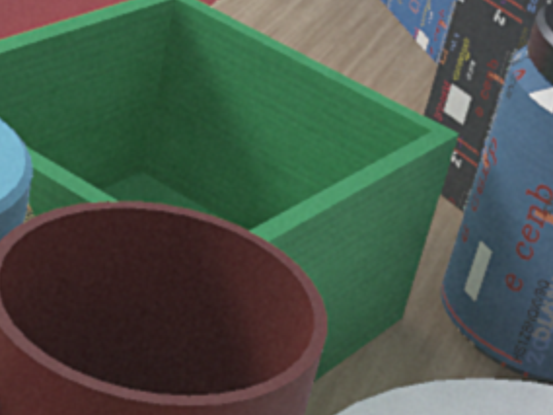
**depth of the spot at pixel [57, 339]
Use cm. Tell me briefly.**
The camera is 37.9 centimetres from the spot at pixel [57, 339].

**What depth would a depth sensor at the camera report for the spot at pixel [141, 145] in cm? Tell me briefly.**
The camera is 56.8 centimetres from the spot at pixel [141, 145].

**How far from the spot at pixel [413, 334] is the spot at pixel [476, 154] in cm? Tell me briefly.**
They're about 10.1 centimetres apart.

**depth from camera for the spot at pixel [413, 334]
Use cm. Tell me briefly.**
It's roughly 52.7 centimetres from the lens.

